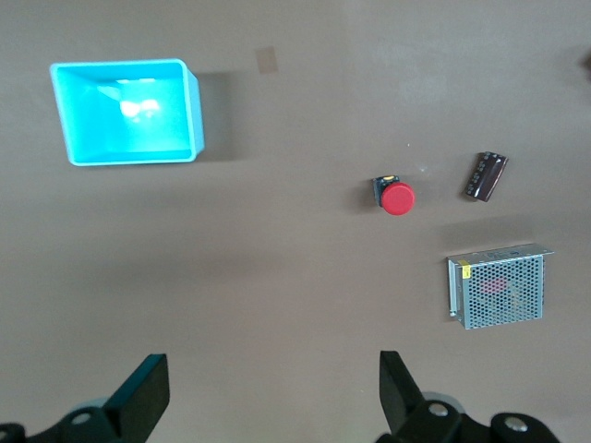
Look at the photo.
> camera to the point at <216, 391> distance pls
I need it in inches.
23 inches.
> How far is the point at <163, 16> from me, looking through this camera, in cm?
43 centimetres.
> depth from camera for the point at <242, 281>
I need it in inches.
21 inches.
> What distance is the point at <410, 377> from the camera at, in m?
0.13 metres.
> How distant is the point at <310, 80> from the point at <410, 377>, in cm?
40 centimetres.
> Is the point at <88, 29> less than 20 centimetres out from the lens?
No.
